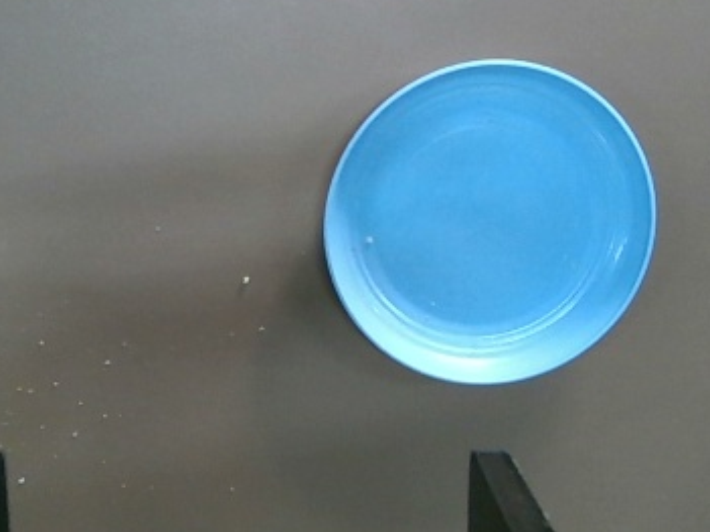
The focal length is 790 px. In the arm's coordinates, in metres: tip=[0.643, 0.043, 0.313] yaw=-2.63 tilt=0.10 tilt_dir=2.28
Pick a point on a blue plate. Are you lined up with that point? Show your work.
Blue plate: at (492, 213)
Spot straight below the gripper: (262, 175)
Error right in the picture ≈ 0.142 m
Error up in the picture ≈ -0.027 m
Picture right, in the arm's axes = (cos(yaw), sin(yaw)) = (cos(-2.63), sin(-2.63)) = (-0.872, -0.490)
Picture up, in the arm's axes = (-sin(yaw), cos(yaw)) = (0.490, -0.872)
Move = error right · picture right + error up · picture up = 0.142 · (-0.872, -0.490) + (-0.027) · (0.490, -0.872) = (-0.137, -0.046) m
New position = tip + move = (0.643, 0.043) + (-0.137, -0.046) = (0.506, -0.003) m
Distance to move = √((-0.137)² + (-0.046)²) = 0.145 m
Lined up (within 0.02 m)? 0.145 ≥ 0.02, so no
